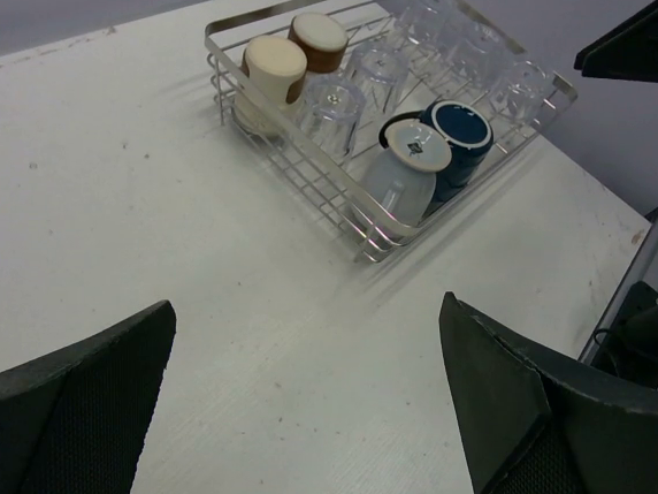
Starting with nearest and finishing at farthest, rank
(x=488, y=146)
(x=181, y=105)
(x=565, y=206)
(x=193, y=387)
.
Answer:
(x=193, y=387) < (x=488, y=146) < (x=181, y=105) < (x=565, y=206)

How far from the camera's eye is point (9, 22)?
0.535 metres

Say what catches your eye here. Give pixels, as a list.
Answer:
- rack [301,169]

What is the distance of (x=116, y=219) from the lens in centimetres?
44.0

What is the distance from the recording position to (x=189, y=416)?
365 mm

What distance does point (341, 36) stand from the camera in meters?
0.514

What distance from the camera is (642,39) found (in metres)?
0.268

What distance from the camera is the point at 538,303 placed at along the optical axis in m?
0.535

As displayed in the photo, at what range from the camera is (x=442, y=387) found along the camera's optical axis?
441mm

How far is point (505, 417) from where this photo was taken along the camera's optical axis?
0.319ft

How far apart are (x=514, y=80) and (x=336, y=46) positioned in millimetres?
256

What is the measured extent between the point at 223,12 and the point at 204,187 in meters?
0.337

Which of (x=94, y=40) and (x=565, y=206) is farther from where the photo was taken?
(x=565, y=206)

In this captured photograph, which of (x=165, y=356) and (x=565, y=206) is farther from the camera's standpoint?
(x=565, y=206)

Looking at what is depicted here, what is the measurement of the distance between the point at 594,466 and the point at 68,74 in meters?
0.617

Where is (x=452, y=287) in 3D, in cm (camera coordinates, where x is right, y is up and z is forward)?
(14.1, -4.6, 51.2)

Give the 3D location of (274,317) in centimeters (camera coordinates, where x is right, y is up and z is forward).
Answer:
(-5.3, -6.8, 43.1)

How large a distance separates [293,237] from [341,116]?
13.5 cm
